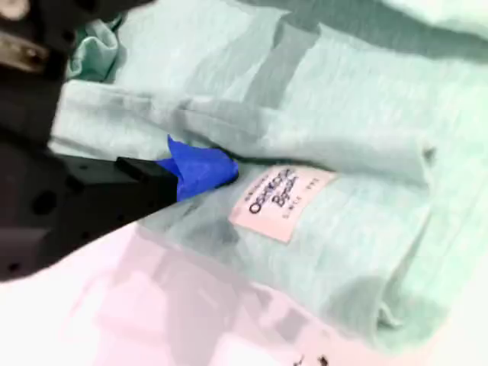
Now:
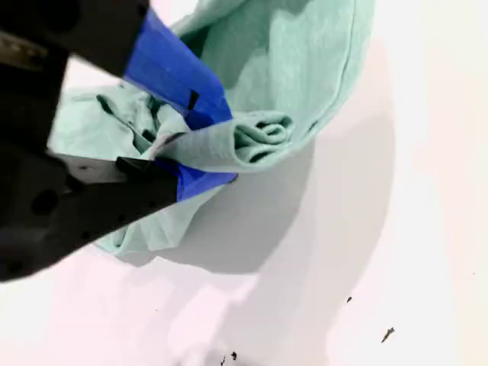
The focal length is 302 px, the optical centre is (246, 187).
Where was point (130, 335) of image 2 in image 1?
[157, 289]
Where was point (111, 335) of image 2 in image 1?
[131, 278]
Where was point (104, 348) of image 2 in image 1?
[115, 291]
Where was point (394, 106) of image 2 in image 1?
out of view
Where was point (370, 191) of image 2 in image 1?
out of view
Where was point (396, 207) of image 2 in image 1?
out of view
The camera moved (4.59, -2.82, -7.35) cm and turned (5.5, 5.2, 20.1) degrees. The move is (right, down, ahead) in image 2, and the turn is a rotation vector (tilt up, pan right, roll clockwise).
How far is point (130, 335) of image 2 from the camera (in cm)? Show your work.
Match in image 1: (157, 289)
Lens distortion: small
Corrected for the turn = (157, 289) rotated by (-5.5, -5.2, -20.1) degrees = (172, 357)
Shift in x = 172 - 130 = 42 px
Pixels from centre = 172 - 246 = -74 px
Depth = (focal length · move right - pixels from centre · move ahead) / shift = (302 · 4.59 - (-74) · (-7.35)) / 42 = (1386.18 - 543.9) / 42 = 842.28 / 42 = 20.1 cm
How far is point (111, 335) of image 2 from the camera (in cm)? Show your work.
Match in image 1: (131, 278)
Lens distortion: small
Corrected for the turn = (131, 278) rotated by (-5.5, -5.2, -20.1) degrees = (141, 356)
Shift in x = 141 - 111 = 30 px
Pixels from centre = 141 - 246 = -105 px
Depth = (focal length · move right - pixels from centre · move ahead) / shift = (302 · 4.59 - (-105) · (-7.35)) / 30 = (1386.18 - 771.75) / 30 = 614.43 / 30 = 20.5 cm
